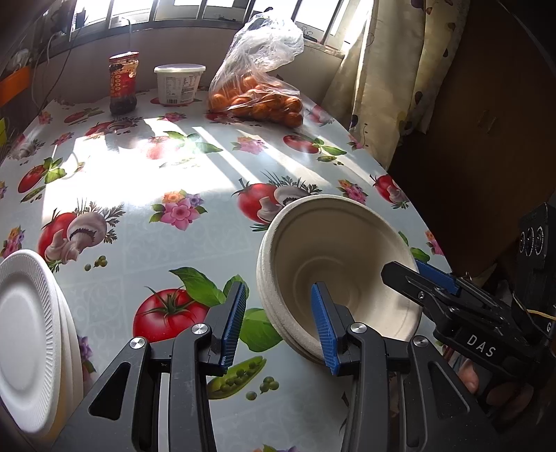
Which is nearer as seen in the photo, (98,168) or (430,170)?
(98,168)

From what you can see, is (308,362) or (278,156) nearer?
(308,362)

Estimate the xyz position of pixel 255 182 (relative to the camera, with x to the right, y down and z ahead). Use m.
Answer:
(-0.027, -0.064, 0.261)

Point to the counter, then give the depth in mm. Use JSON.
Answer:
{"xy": [146, 216], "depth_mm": 186}

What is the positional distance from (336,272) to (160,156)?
0.262 meters

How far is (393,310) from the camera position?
0.471 ft

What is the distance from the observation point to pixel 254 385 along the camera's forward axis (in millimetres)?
124

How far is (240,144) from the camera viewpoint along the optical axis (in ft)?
1.022

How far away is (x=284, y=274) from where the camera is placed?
6.16 inches

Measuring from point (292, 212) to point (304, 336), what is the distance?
8.5 cm

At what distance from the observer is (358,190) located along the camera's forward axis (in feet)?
1.050

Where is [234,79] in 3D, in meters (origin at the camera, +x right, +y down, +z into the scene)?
(-0.084, -0.308, 0.341)

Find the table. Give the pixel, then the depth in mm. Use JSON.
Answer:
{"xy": [146, 243], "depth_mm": 168}

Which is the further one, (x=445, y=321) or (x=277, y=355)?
(x=277, y=355)

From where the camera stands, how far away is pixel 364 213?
173mm

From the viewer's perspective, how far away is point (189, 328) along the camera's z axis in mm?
76

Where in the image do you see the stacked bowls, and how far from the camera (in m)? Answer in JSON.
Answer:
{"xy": [334, 257], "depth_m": 0.187}

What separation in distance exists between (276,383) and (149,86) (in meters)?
0.705

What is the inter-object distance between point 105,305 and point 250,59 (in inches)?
17.94

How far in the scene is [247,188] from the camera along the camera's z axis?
25.0 centimetres
